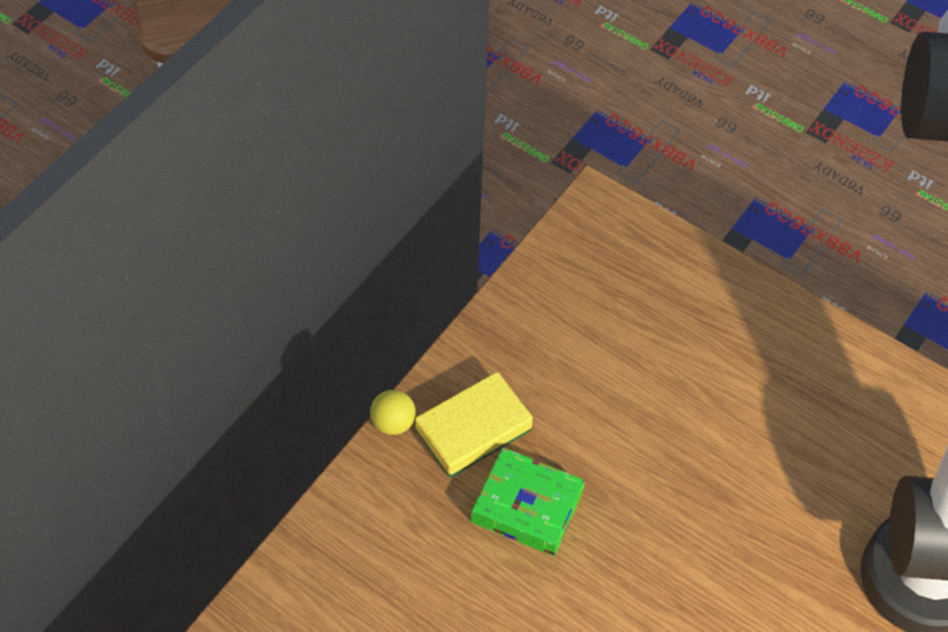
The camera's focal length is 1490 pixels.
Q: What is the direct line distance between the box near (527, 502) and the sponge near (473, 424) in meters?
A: Approx. 0.1 meters.
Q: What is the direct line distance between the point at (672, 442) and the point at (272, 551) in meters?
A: Approx. 0.4 meters.
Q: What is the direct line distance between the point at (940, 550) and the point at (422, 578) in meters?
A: Approx. 0.5 meters.
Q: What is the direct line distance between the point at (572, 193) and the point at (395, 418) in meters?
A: Approx. 0.3 meters.
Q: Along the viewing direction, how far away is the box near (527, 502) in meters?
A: Approx. 1.4 meters.
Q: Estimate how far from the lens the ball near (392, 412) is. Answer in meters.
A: Approx. 1.4 meters.
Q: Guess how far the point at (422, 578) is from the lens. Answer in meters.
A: Approx. 1.4 meters.
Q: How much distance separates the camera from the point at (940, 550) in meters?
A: Approx. 1.2 meters.
